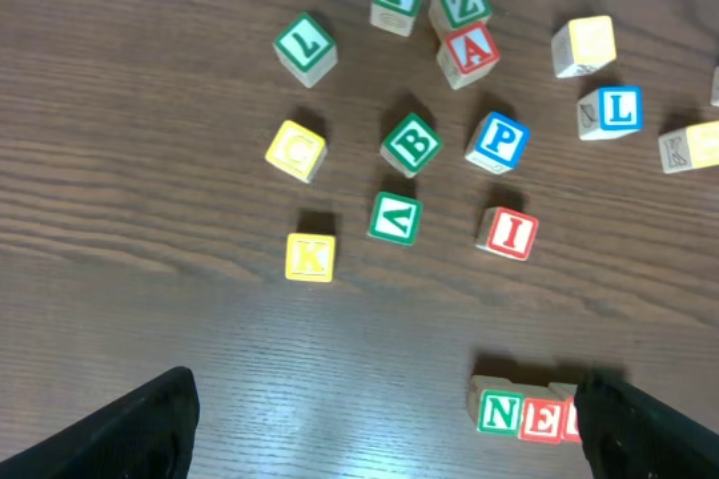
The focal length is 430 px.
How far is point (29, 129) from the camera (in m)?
0.298
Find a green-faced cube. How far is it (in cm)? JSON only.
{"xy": [412, 145], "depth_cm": 28.7}
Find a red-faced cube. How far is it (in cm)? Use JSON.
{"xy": [509, 226], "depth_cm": 29.2}
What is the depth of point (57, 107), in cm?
30.0
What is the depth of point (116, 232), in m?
0.304
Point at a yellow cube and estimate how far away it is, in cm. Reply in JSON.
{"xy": [296, 152], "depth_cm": 28.1}
